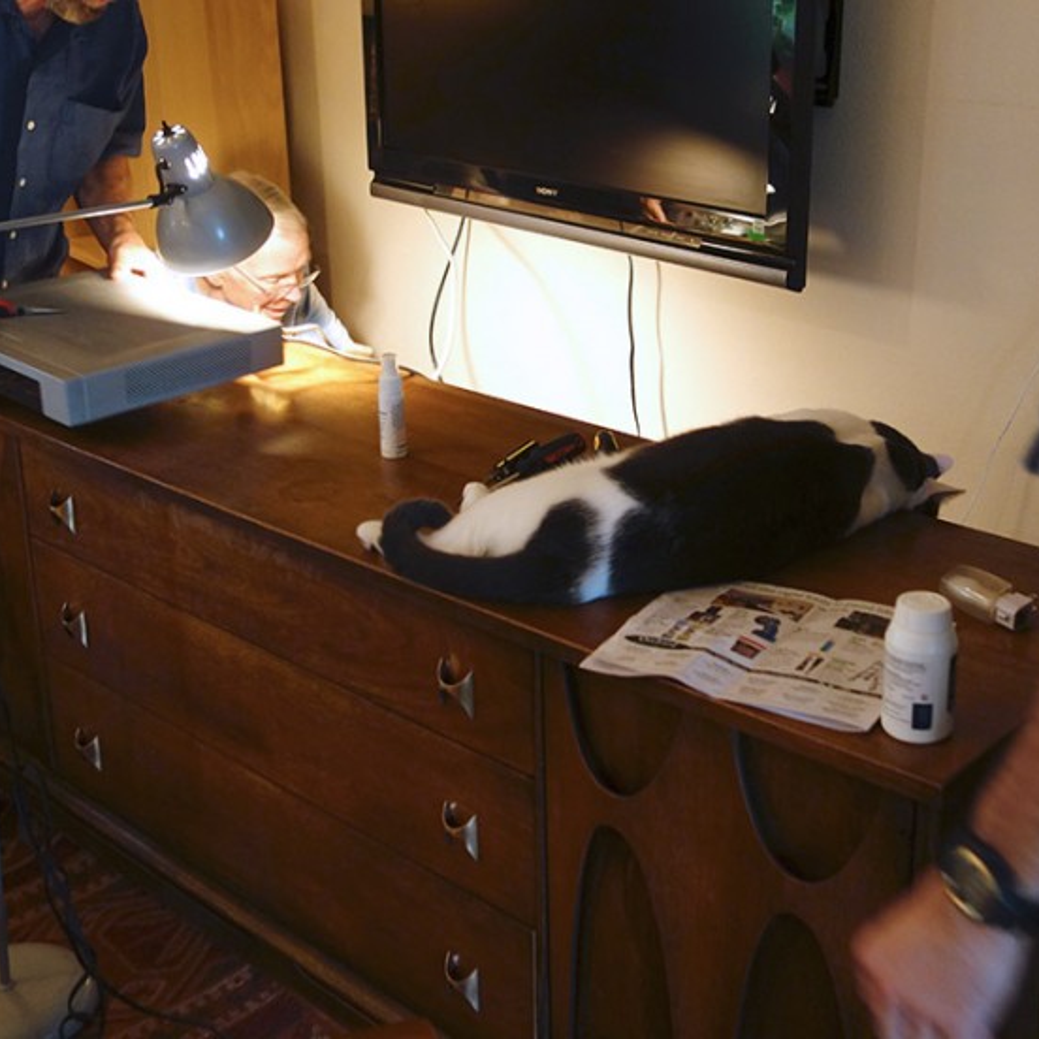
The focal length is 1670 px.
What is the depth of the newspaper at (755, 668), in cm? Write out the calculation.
Edge pixels: (585, 658), (882, 711)
Physical size ≈ 26.3 cm
Size in pixels = √((882 − 585)² + (711 − 658)²) = 302 px
Depth = focal length × physical size ÷ size in pixels = 1670 × 26.3 ÷ 302 = 145.4 cm
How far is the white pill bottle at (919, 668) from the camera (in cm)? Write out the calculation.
Edge pixels: (924, 590), (912, 745)
Physical size ≈ 12.1 cm
Size in pixels = √((924 − 912)² + (745 − 590)²) = 155 px
Depth = focal length × physical size ÷ size in pixels = 1670 × 12.1 ÷ 155 = 130.4 cm
